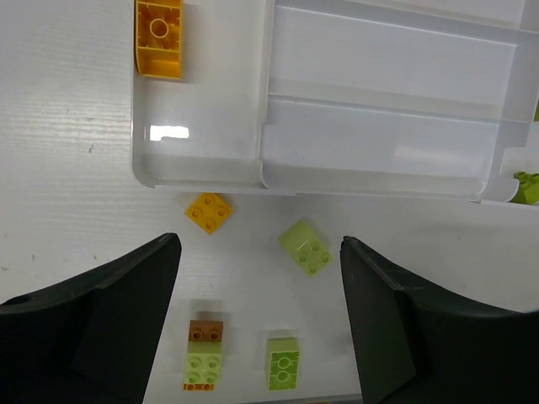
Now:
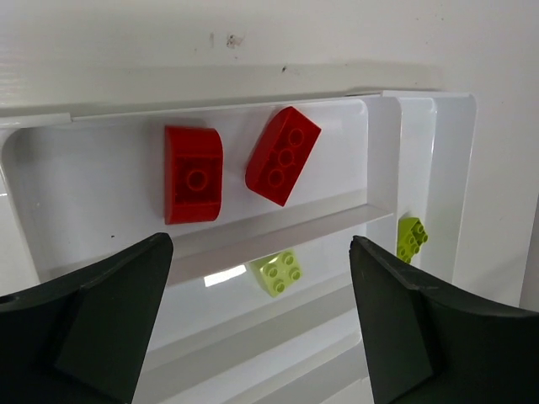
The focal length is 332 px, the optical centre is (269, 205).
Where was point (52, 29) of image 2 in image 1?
out of view
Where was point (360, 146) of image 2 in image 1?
out of view
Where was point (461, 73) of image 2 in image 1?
out of view
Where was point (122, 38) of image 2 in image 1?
out of view
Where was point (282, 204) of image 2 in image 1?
out of view
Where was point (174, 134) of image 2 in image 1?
out of view
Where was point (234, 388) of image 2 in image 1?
[359, 162]
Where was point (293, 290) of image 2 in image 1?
[429, 94]
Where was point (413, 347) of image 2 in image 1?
on the gripper
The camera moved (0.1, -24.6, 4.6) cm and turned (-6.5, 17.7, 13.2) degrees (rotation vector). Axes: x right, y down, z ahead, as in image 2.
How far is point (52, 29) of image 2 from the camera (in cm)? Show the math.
In image 1: out of view, so can't triangulate
Depth by eye ~ 16.8 cm
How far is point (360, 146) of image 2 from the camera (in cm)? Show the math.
In image 1: out of view, so can't triangulate
Depth by eye ~ 29.7 cm
